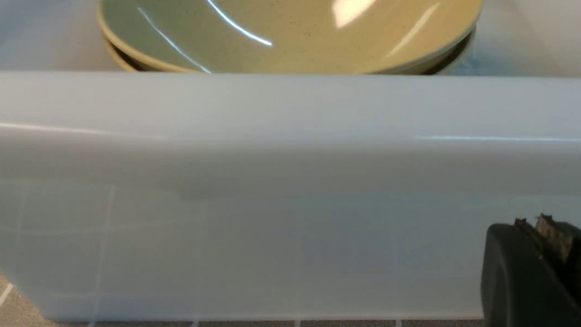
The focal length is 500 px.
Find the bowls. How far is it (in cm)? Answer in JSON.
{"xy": [291, 1], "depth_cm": 38.0}
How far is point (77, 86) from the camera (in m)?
0.137
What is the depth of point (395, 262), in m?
0.185
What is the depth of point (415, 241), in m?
0.172
